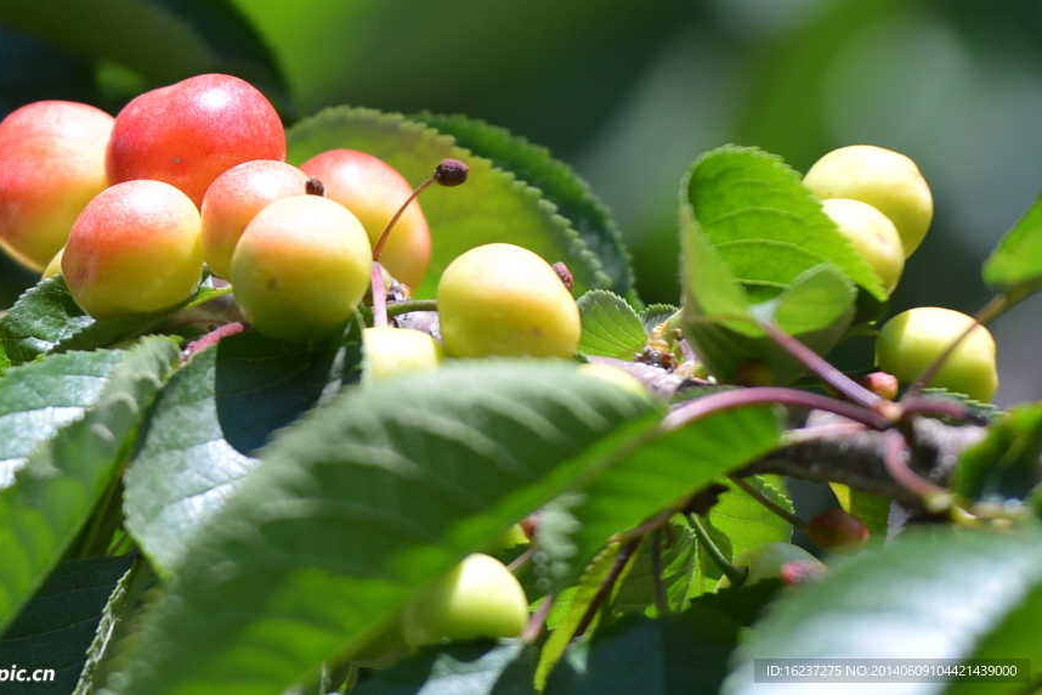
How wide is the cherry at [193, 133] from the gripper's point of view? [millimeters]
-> 18 mm.
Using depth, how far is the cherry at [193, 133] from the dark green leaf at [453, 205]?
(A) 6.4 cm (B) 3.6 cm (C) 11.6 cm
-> (B)
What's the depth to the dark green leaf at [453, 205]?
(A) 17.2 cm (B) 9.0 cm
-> (A)
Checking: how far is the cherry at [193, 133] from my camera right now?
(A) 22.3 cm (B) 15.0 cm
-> (B)
